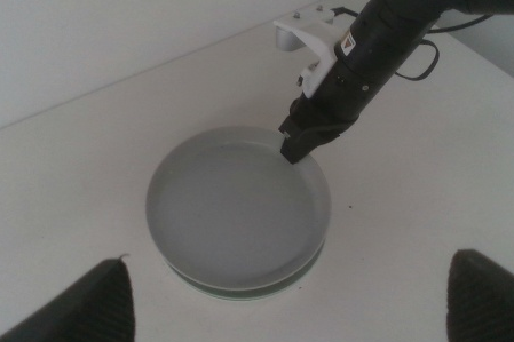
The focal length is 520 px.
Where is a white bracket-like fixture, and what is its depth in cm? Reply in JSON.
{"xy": [306, 33], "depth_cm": 46.6}
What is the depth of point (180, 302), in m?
0.523
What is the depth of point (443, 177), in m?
0.641
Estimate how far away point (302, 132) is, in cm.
47.6
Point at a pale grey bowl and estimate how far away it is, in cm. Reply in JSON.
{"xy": [232, 206], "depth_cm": 57.5}
